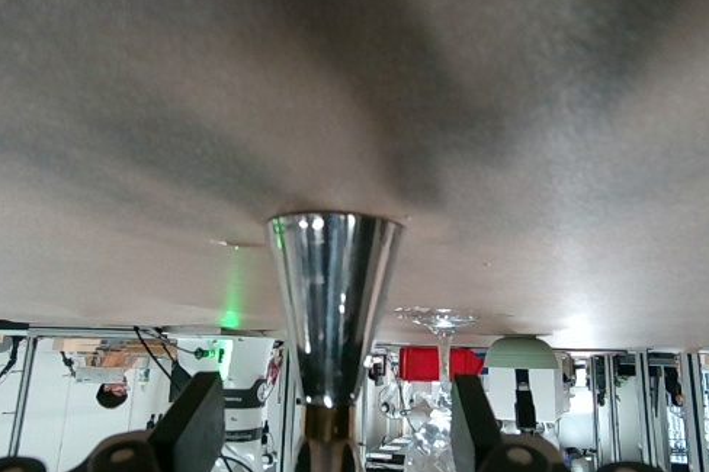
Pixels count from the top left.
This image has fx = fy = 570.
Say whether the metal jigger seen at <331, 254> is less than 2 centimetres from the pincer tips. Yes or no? no
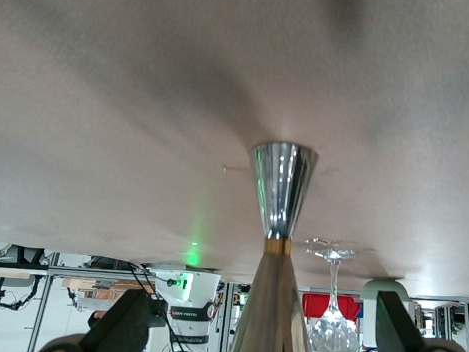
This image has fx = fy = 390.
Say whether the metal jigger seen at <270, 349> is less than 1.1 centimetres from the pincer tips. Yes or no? no
